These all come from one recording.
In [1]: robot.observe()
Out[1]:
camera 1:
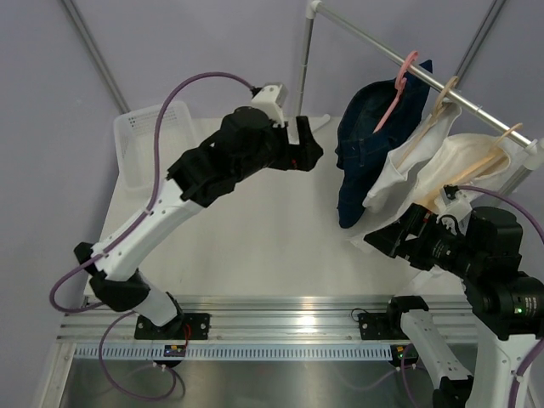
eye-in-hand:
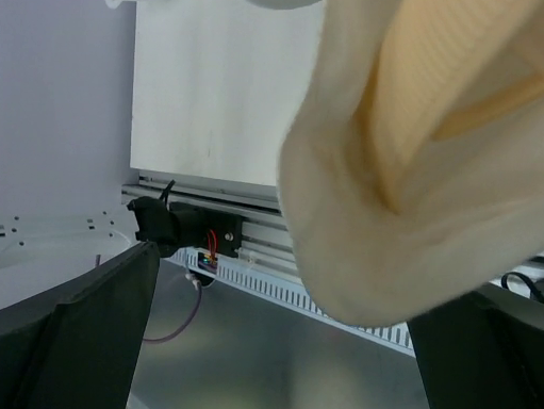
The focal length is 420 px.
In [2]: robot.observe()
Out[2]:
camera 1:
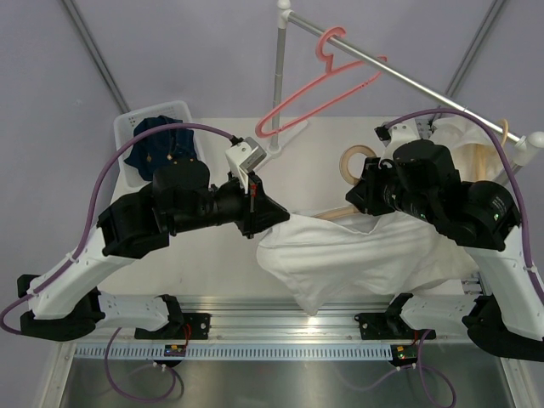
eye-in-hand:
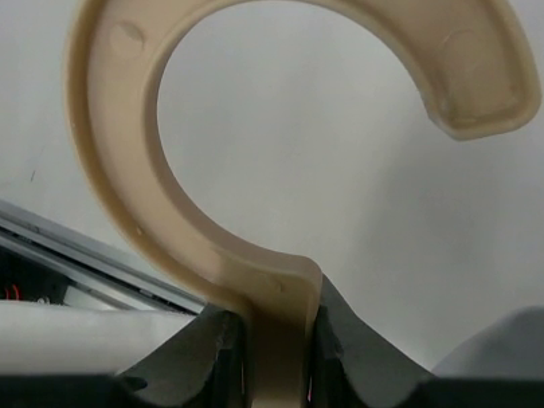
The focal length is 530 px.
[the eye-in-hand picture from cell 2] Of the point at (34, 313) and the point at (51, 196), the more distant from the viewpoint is the point at (51, 196).
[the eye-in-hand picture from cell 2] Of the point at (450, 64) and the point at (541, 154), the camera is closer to the point at (450, 64).
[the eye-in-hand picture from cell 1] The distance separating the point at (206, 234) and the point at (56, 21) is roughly 519 millimetres.
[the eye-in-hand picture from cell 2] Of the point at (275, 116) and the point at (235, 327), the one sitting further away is the point at (275, 116).
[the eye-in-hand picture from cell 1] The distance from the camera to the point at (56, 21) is 804 millimetres.
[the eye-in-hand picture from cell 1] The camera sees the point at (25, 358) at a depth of 73 millimetres.
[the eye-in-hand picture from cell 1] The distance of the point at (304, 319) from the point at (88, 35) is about 716 millimetres.
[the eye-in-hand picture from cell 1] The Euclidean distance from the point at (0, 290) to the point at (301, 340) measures 587 millimetres.
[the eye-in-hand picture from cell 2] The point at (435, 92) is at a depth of 92 millimetres.
